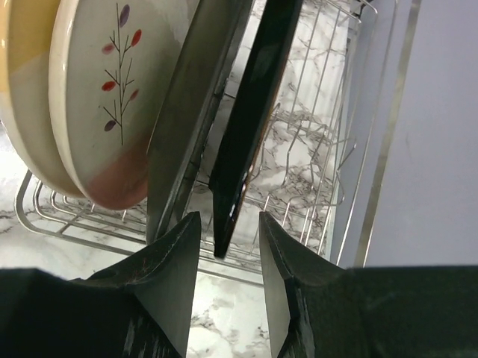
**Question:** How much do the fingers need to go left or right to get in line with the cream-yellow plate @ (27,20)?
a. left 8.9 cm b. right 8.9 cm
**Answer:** a

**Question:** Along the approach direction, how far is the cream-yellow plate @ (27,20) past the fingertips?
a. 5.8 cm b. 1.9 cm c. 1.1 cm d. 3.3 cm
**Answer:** a

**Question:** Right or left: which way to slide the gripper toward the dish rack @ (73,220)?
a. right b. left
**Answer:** b

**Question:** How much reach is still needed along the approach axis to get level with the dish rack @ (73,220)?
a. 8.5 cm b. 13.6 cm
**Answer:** a

